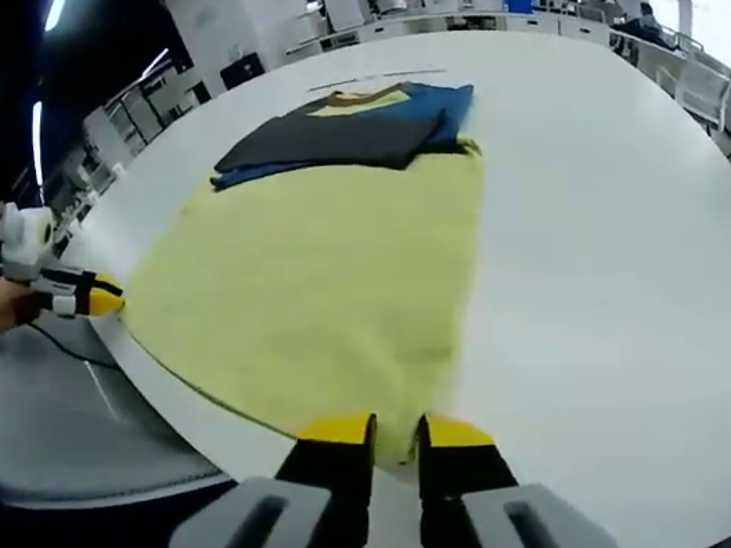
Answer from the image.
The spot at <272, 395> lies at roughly 0.14m from the camera.
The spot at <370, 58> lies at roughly 0.59m from the camera.
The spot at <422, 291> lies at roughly 0.15m from the camera.
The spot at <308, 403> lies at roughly 0.13m from the camera.
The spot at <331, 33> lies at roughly 1.87m from the camera.
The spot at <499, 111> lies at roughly 0.26m from the camera.
